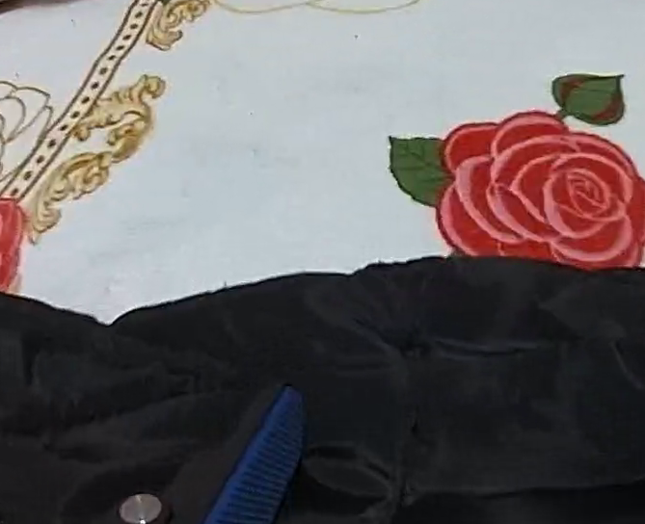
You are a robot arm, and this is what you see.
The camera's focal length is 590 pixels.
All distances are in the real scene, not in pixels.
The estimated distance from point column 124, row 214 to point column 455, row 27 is 17.9 cm.
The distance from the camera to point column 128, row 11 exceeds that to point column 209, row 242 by 9.3 cm.
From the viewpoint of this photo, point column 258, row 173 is 23.2 cm away.
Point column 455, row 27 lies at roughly 27.2 cm from the camera.
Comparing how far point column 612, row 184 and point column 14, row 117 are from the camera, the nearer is point column 612, row 184.
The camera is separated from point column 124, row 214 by 23.0 cm.
